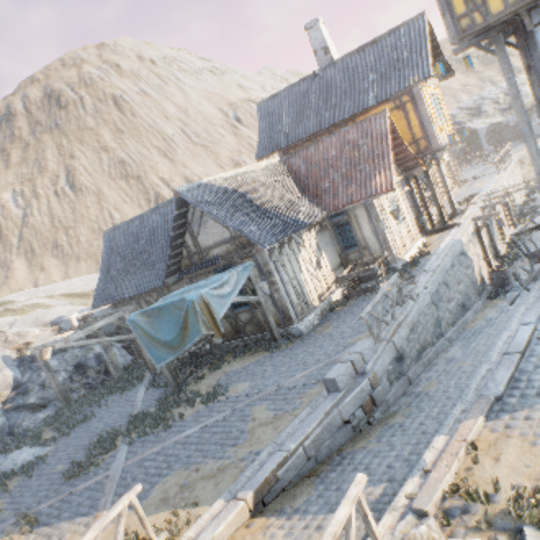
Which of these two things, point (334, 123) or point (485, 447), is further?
point (334, 123)

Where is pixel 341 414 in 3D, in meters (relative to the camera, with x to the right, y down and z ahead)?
(1.63, 3.30, 11.68)

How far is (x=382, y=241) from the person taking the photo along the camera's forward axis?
21.6 m

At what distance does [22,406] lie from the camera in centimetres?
2306

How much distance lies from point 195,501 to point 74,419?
11055 mm

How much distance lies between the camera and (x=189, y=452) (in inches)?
505

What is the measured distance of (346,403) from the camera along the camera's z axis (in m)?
11.9

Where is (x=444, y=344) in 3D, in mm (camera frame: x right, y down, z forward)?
(5979, 2567, 17555)

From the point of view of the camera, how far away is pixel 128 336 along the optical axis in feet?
71.6

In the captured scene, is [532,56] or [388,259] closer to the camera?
[532,56]

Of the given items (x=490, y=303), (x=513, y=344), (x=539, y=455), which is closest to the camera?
(x=539, y=455)

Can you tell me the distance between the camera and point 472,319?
20.9 m

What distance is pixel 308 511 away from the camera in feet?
29.3

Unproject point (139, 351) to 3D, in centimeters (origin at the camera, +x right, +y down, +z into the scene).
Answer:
(-542, 345, 2217)

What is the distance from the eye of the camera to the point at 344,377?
481 inches

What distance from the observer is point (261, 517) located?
30.4 ft

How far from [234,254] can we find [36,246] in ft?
219

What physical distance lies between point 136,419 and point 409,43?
20.6 metres

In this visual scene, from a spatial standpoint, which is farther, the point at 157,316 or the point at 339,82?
the point at 339,82

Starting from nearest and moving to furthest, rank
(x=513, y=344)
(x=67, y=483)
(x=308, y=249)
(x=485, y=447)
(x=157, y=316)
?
(x=485, y=447)
(x=513, y=344)
(x=67, y=483)
(x=157, y=316)
(x=308, y=249)

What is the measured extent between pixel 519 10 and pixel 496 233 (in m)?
17.5

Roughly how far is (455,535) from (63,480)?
11655 mm

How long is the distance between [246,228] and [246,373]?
16.4ft
